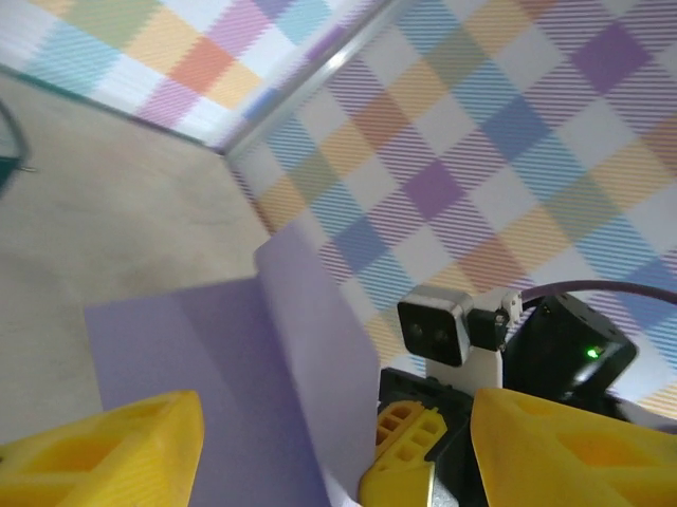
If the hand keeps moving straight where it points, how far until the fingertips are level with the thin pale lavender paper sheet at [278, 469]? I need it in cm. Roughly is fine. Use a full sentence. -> In the gripper's forward direction, the gap from the tips to the thin pale lavender paper sheet at [278, 469] measures 6 centimeters.
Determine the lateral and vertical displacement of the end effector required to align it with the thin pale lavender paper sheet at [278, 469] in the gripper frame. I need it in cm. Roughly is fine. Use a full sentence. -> The sideways and vertical offset from the gripper's axis to the thin pale lavender paper sheet at [278, 469] is 2 centimeters left and 10 centimeters down.
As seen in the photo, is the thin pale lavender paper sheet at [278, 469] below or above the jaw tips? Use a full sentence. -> In the photo, the thin pale lavender paper sheet at [278, 469] is below the jaw tips.
